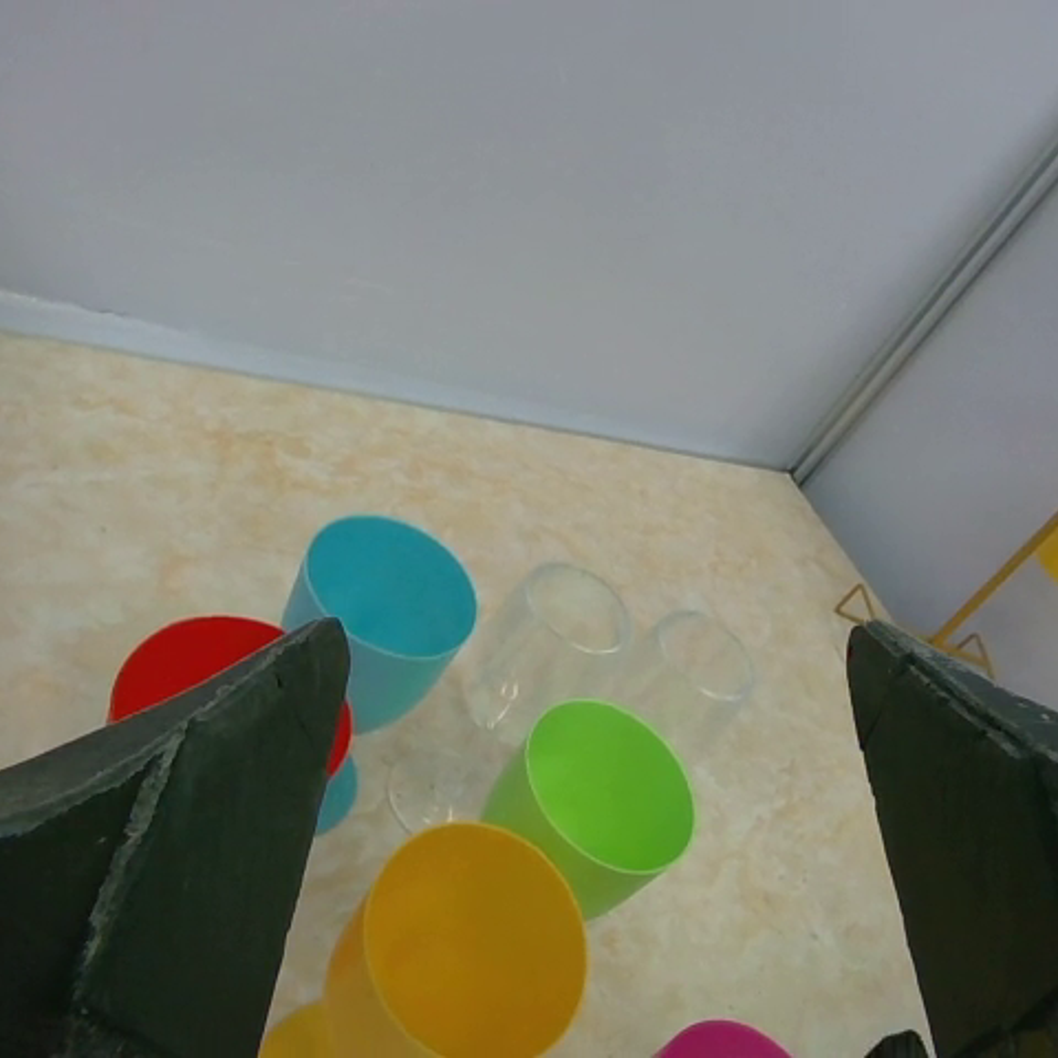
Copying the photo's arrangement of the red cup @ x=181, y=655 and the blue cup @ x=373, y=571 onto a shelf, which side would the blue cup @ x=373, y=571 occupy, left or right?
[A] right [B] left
A
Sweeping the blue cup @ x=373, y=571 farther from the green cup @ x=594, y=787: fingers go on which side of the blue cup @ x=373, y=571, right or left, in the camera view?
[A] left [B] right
B
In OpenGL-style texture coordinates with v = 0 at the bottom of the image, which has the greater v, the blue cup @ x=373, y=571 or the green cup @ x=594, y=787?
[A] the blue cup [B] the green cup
A
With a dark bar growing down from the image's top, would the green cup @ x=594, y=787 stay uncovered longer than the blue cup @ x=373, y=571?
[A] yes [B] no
A
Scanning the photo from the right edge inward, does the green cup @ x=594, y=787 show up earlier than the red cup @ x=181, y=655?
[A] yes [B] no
A
